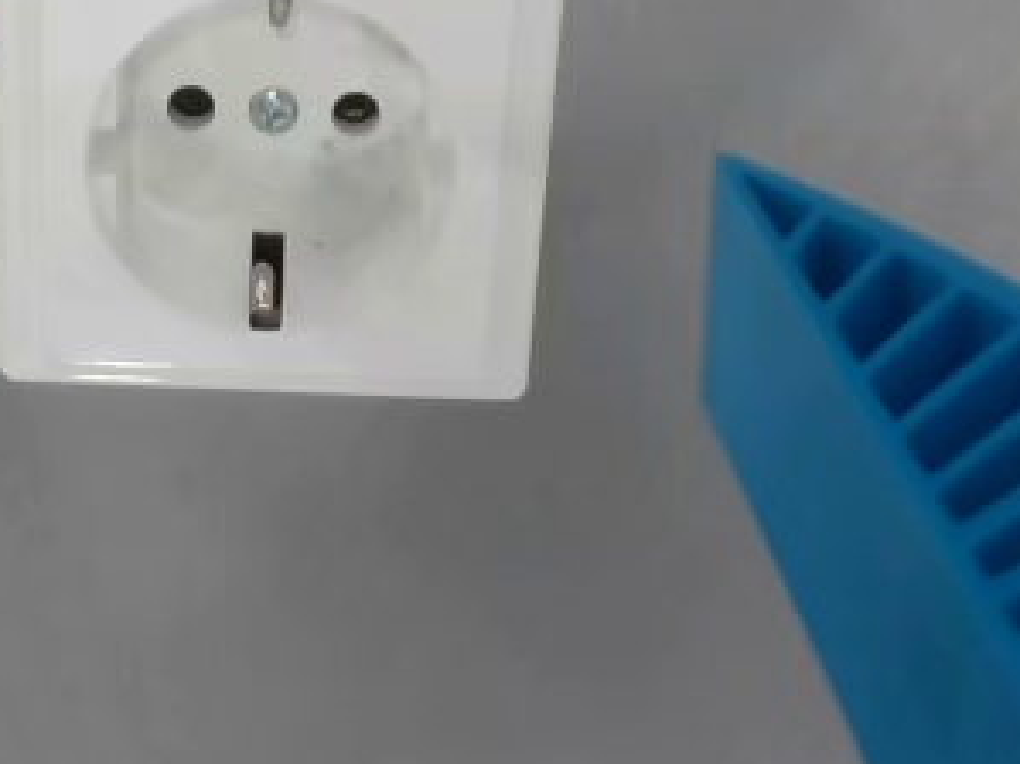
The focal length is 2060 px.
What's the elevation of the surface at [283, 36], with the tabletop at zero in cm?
3.6 centimetres
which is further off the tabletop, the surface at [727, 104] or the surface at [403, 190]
the surface at [403, 190]
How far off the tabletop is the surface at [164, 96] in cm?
3.4 centimetres
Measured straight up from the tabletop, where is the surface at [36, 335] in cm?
4.8 centimetres
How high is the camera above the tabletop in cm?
25.1 centimetres
